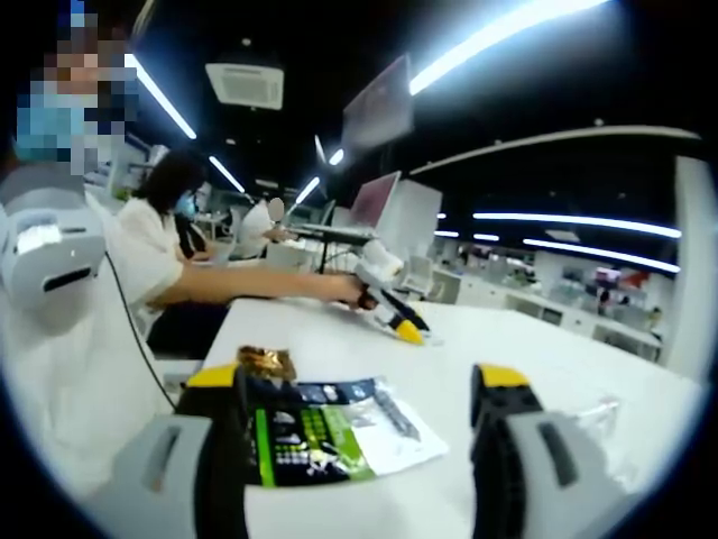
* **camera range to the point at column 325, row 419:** 15.6 centimetres
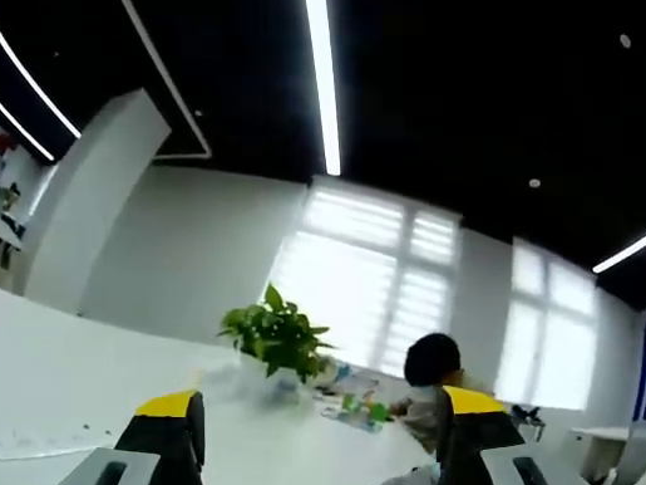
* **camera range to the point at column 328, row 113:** 186.6 centimetres
